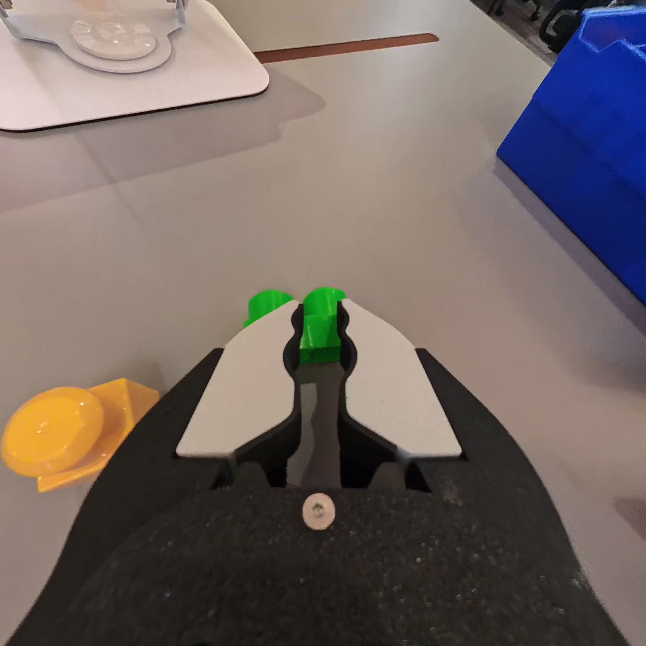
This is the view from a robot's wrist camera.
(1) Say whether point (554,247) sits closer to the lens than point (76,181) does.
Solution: No
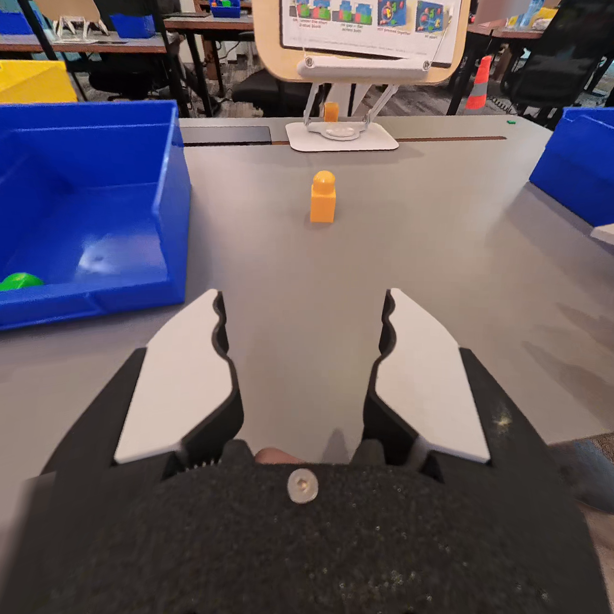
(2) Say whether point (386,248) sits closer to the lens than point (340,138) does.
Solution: Yes
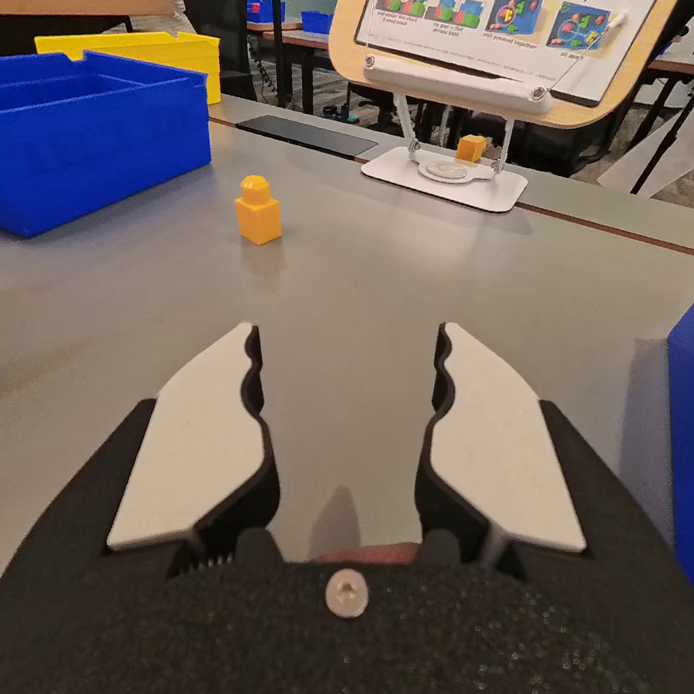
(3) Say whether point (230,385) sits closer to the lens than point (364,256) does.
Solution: Yes
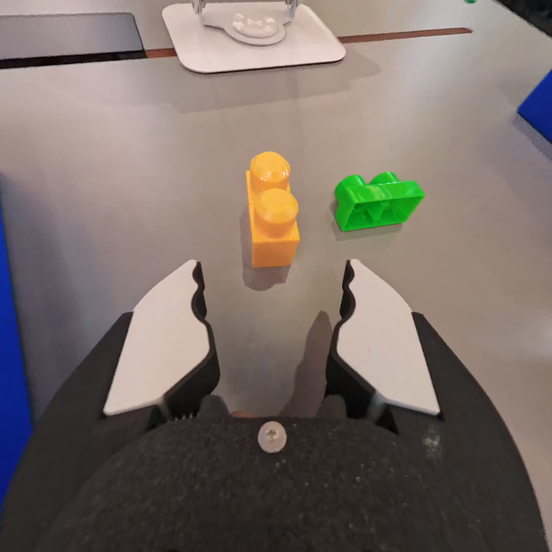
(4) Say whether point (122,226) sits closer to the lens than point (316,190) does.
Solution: Yes
